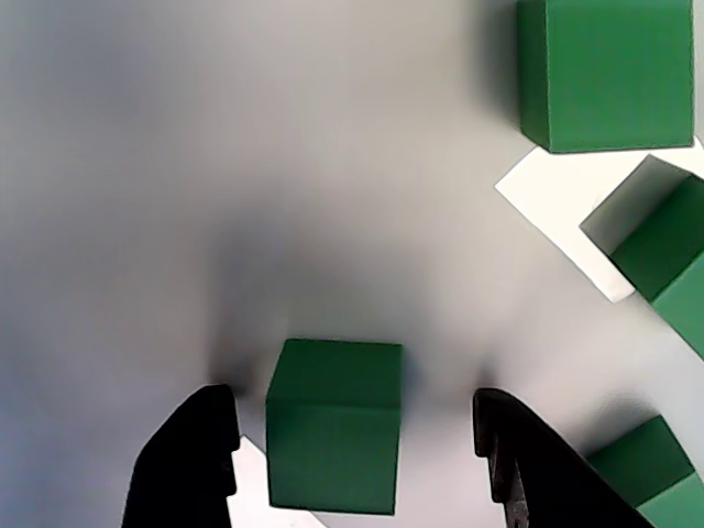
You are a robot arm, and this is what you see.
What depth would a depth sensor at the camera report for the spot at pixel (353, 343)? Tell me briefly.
Approximately 10.6 cm.

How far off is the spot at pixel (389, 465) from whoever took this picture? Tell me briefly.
Roughly 8.8 cm from the viewpoint.

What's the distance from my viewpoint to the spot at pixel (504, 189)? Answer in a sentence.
That's 9.9 cm.

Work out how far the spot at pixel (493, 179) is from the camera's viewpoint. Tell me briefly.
9.9 cm.

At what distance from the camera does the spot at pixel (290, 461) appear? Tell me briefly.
About 8.8 cm from the camera.

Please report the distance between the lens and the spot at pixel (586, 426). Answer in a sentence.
It's 11.4 cm away.

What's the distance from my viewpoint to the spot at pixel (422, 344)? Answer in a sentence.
It's about 10.7 cm away.

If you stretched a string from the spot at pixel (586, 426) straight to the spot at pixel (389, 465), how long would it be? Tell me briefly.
roughly 4.7 cm

